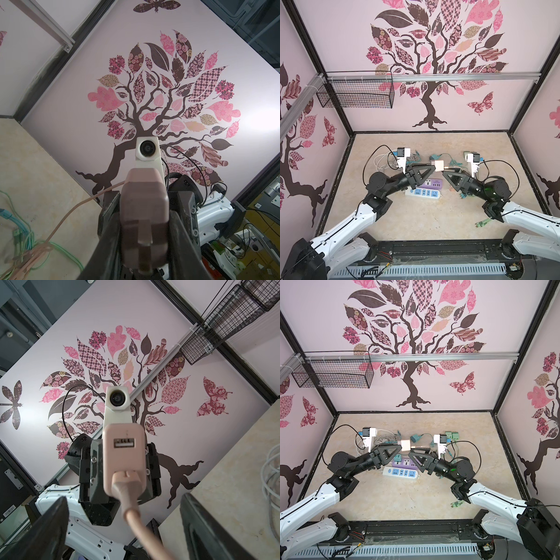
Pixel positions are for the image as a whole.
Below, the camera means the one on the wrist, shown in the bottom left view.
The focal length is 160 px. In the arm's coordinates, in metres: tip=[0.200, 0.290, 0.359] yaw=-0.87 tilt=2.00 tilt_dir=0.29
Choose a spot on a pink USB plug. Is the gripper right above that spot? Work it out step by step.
Pink USB plug: at (126, 480)
Going straight down, the gripper lands at: (122, 502)
Gap right in the image ~ 0.011 m
Gap up in the image ~ -0.009 m (as if seen from straight overhead; perspective puts the point's pixel above the landing spot)
Image right, in the arm's axes = (cos(yaw), sin(yaw)) = (cos(-0.87), sin(-0.87)) = (0.645, -0.764)
Image up, in the arm's axes = (-sin(yaw), cos(yaw)) = (0.764, 0.645)
Move = gap right * image right + gap up * image up = 0.011 * (0.645, -0.764) + (-0.009) * (0.764, 0.645) = (0.000, -0.014) m
Goal = tip + move = (0.200, 0.290) + (0.000, -0.014) = (0.200, 0.276) m
Distance to move = sqrt(0.000**2 + (-0.014)**2) = 0.014 m
Lined up (within 0.02 m)? 0.014 < 0.02, so yes
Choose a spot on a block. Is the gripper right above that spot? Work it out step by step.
Block: at (123, 454)
Going straight down, the gripper lands at: (122, 502)
Gap right in the image ~ 0.018 m
Gap up in the image ~ -0.005 m (as if seen from straight overhead; perspective puts the point's pixel above the landing spot)
Image right, in the arm's axes = (cos(yaw), sin(yaw)) = (cos(-0.87), sin(-0.87)) = (0.645, -0.764)
Image up, in the arm's axes = (-sin(yaw), cos(yaw)) = (0.764, 0.645)
Move = gap right * image right + gap up * image up = 0.018 * (0.645, -0.764) + (-0.005) * (0.764, 0.645) = (0.008, -0.017) m
Goal = tip + move = (0.200, 0.290) + (0.008, -0.017) = (0.208, 0.273) m
Distance to move = sqrt(0.008**2 + (-0.017)**2) = 0.019 m
Lined up (within 0.02 m)? 0.019 < 0.02, so yes
